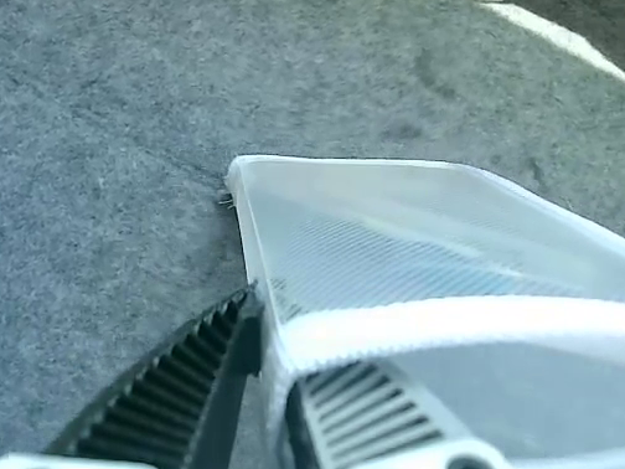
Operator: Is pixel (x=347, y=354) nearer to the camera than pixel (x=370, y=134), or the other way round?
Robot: Pixel (x=347, y=354)
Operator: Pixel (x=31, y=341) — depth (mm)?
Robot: 257 mm
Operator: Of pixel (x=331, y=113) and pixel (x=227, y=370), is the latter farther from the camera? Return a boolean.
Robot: False
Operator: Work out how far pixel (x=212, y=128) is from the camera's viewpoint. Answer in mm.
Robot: 307 mm
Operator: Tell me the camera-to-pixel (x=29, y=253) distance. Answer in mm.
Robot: 270 mm
